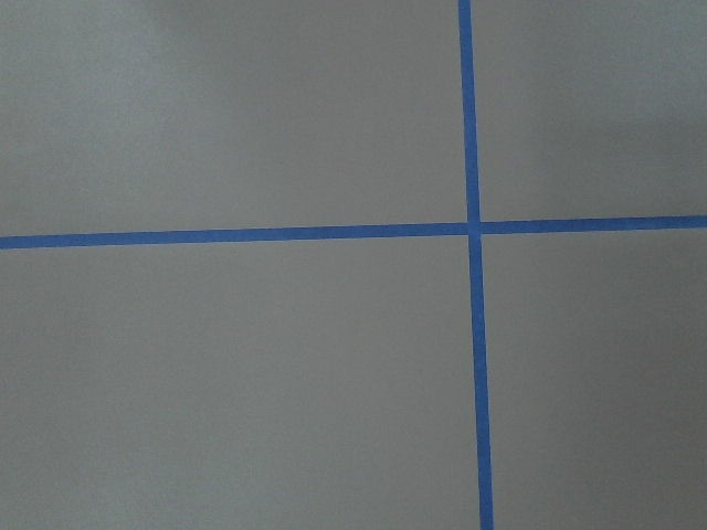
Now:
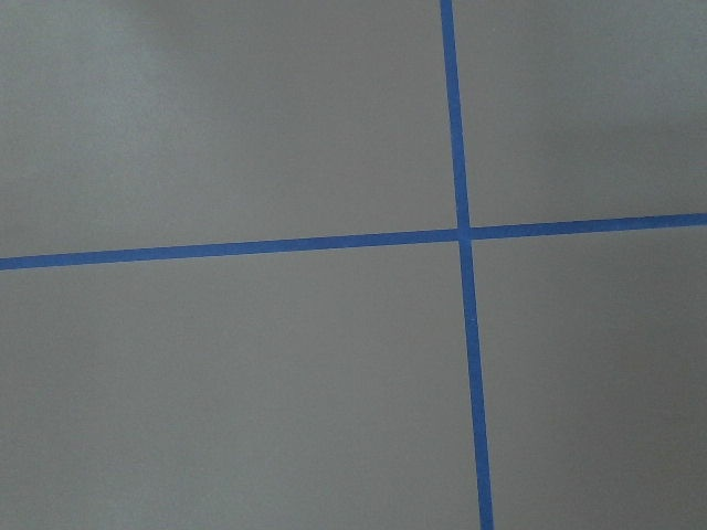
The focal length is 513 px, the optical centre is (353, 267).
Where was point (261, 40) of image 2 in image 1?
[272, 21]
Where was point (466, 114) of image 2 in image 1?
[480, 106]
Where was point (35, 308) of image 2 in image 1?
[30, 290]
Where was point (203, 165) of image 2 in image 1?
[208, 148]
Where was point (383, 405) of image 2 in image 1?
[386, 400]
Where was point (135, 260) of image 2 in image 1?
[135, 243]
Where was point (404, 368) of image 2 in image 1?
[409, 363]
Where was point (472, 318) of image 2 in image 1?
[479, 314]
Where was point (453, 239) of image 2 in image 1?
[463, 232]
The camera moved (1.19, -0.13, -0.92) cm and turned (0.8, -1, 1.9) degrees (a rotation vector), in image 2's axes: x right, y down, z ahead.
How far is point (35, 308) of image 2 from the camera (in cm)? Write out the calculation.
In image 1: (30, 290)
Lens distortion: small
Without the rotation = (30, 290) rotated by (-0.8, 1, -1.9) degrees = (43, 307)
Shift in x = 43 - 35 = 8 px, too small to triangulate
Depth by eye ~ 42.7 cm
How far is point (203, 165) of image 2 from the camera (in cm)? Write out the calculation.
In image 1: (208, 148)
Lens distortion: small
Without the rotation = (208, 148) rotated by (-0.8, 1, -1.9) degrees = (214, 161)
Shift in x = 214 - 203 = 11 px
Pixels from centre = 214 - 353 = -139 px
Depth = (focal length * move right - pixels from centre * move ahead) / shift = (513 * 1.19 - (-139) * (-0.92)) / 11 = (610.47 - 127.88) / 11 = 482.59 / 11 = 43.9 cm
